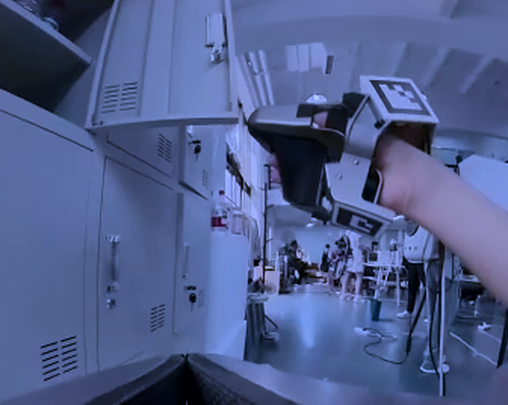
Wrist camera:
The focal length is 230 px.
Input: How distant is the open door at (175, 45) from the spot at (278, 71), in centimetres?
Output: 576.9 cm
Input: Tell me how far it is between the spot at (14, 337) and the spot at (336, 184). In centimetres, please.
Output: 41.0 cm
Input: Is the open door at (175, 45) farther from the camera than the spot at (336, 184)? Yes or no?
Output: Yes
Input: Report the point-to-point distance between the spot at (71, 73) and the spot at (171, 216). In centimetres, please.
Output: 43.8 cm
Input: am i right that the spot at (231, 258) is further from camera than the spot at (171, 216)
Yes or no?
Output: Yes
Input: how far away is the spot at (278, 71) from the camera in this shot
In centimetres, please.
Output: 538.7 cm
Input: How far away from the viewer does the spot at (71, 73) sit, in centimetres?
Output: 38.5 cm
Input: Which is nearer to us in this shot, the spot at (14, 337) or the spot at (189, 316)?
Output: The spot at (14, 337)
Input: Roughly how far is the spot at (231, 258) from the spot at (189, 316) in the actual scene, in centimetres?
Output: 45.3 cm
